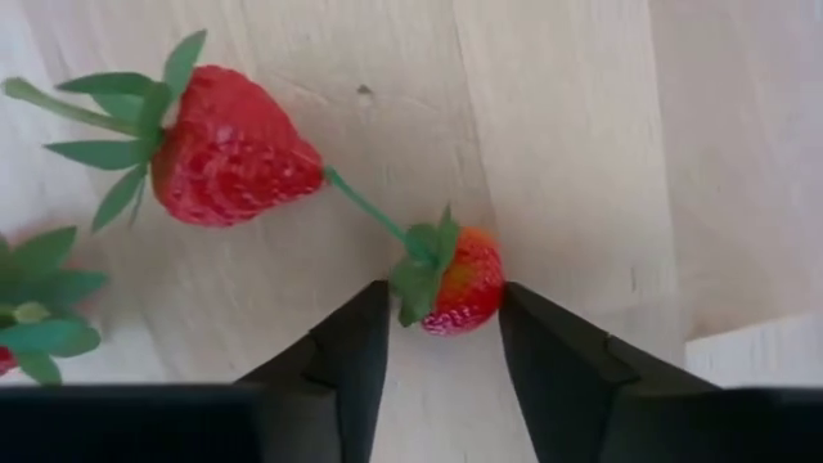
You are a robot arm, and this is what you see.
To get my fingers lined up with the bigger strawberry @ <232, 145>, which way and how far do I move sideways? Left 4.2 cm.
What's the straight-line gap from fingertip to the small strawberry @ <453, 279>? 1.3 cm.
